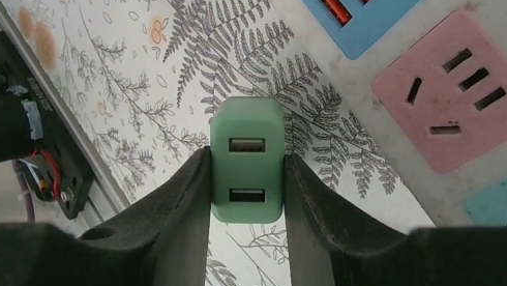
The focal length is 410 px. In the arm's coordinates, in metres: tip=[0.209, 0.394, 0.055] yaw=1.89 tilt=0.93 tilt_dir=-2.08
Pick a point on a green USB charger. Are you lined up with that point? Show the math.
Green USB charger: at (247, 124)
Spot straight below the gripper: (248, 160)
Gap right in the picture ≈ 0.007 m
Gap up in the picture ≈ 0.017 m
Picture right, in the arm's axes = (cos(yaw), sin(yaw)) = (cos(1.89), sin(1.89)) = (-0.314, 0.949)
Picture up, in the arm's axes = (-sin(yaw), cos(yaw)) = (-0.949, -0.314)
Move = gap right × picture right + gap up × picture up = 0.007 × (-0.314, 0.949) + 0.017 × (-0.949, -0.314) = (-0.018, 0.001) m
New position = tip + move = (0.209, 0.394) + (-0.018, 0.001) = (0.191, 0.395) m
Length of the move = √((-0.018)² + 0.001²) = 0.018 m
Lined up (within 0.02 m)? 0.018 < 0.02, so yes
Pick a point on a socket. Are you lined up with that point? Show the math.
Socket: at (456, 96)
Spot straight below the gripper: (248, 160)
Gap right in the picture ≈ 0.065 m
Gap up in the picture ≈ 0.031 m
Picture right, in the arm's axes = (cos(yaw), sin(yaw)) = (cos(1.89), sin(1.89)) = (-0.314, 0.949)
Picture up, in the arm's axes = (-sin(yaw), cos(yaw)) = (-0.949, -0.314)
Move = gap right × picture right + gap up × picture up = 0.065 × (-0.314, 0.949) + 0.031 × (-0.949, -0.314) = (-0.050, 0.052) m
New position = tip + move = (0.209, 0.394) + (-0.050, 0.052) = (0.159, 0.446) m
Length of the move = √((-0.050)² + 0.052²) = 0.072 m
Lined up (within 0.02 m)? 0.072 ≥ 0.02, so no
